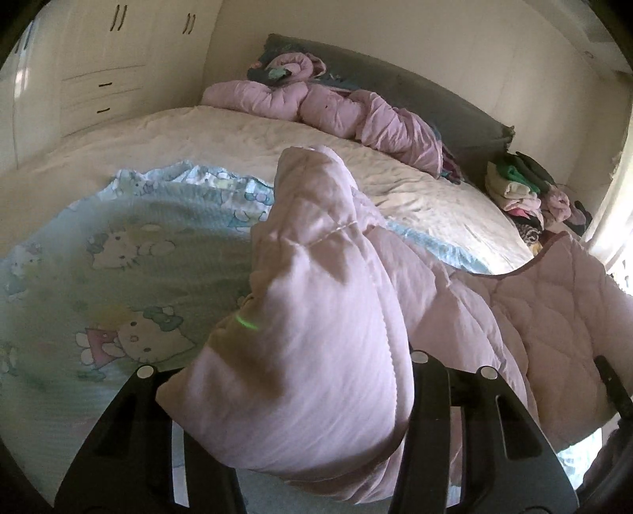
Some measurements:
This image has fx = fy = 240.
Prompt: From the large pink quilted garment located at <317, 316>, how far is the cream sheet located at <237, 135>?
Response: 33.9 in.

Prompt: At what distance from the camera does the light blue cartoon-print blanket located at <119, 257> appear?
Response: 9.3 in.

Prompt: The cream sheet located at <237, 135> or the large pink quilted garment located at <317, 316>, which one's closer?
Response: The large pink quilted garment.

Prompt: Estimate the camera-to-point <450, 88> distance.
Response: 55.9 in.

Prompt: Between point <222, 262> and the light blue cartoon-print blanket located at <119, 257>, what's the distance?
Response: 5.7 in.

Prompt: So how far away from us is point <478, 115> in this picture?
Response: 54.6 in.

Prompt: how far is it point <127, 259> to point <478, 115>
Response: 86.3 in.

